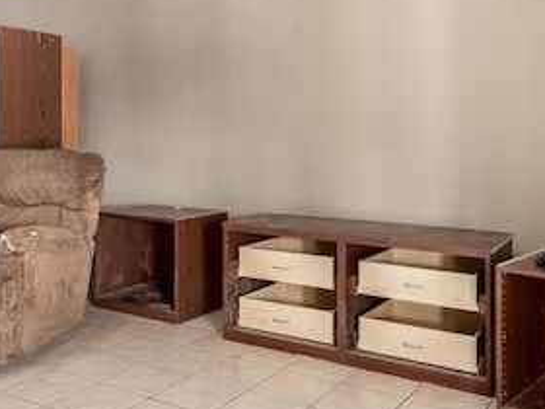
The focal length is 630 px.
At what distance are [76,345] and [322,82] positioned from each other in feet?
6.38

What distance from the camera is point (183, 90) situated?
413cm

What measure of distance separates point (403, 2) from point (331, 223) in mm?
1234

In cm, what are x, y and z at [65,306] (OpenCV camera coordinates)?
(-102, 49, 310)

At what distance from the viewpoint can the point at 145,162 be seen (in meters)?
4.38

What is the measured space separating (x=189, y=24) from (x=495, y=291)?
2.50 metres

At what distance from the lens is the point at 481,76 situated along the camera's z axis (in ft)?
10.3

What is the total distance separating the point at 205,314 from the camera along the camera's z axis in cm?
383

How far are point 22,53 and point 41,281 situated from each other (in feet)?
6.00

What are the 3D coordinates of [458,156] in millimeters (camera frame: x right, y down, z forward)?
(944, -254, 3249)

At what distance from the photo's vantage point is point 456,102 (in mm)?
3220

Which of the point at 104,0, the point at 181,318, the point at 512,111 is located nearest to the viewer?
the point at 512,111

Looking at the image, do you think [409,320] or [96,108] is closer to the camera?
[409,320]

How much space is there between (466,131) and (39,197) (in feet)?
7.61

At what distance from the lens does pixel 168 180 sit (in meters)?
4.28

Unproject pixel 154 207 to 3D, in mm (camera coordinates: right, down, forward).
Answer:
(-785, 10, 4152)

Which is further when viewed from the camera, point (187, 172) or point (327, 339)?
point (187, 172)

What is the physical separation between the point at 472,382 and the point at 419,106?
137 cm

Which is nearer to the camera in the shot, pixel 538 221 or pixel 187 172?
pixel 538 221

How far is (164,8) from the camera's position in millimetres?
4143

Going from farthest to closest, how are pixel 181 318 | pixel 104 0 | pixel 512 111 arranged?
pixel 104 0 > pixel 181 318 > pixel 512 111

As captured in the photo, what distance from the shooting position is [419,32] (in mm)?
3270

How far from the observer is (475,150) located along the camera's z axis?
126 inches
